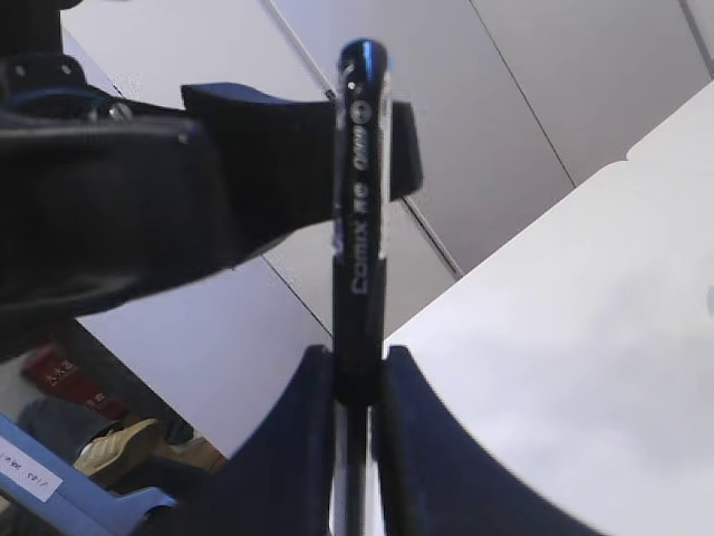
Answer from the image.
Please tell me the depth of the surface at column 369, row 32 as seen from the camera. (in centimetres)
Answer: That's 124.7 centimetres.
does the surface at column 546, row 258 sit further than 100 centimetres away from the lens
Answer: no
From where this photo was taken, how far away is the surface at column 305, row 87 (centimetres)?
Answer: Estimated at 122.1 centimetres.
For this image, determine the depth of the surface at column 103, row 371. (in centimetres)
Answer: Around 161.5 centimetres.
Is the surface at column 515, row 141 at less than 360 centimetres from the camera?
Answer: yes
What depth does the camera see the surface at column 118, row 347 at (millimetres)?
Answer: 1276 millimetres from the camera.
